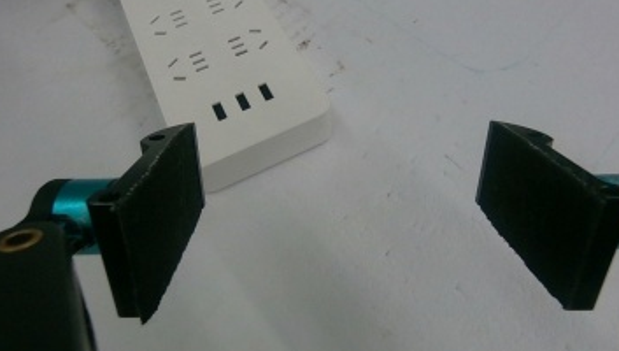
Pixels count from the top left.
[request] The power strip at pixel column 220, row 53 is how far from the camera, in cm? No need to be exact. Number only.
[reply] 23
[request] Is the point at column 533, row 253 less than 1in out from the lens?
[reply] no
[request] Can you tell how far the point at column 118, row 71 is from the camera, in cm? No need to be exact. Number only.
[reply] 26
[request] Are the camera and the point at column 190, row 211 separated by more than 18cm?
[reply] no
